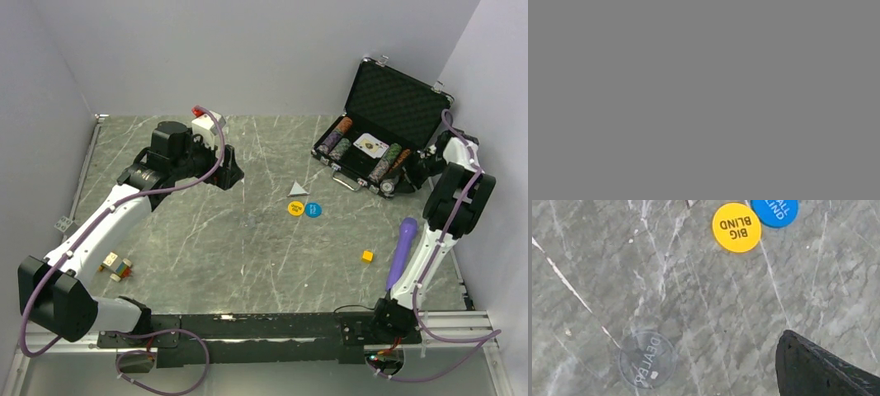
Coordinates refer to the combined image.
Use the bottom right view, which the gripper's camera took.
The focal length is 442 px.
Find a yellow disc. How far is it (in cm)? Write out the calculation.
Pixel: (735, 226)
Edge pixels: (711, 228), (762, 228)
Apparent size = 762 − 711 = 51 px
Actual size ≈ 5.1 cm
Distance = focal length × actual size / apparent size = 442 × 5.1 / 51 = 44.2 cm
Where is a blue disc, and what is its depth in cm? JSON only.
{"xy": [774, 203], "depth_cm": 44.0}
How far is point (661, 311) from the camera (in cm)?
39.6
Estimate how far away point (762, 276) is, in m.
0.426
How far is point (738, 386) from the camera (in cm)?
39.8
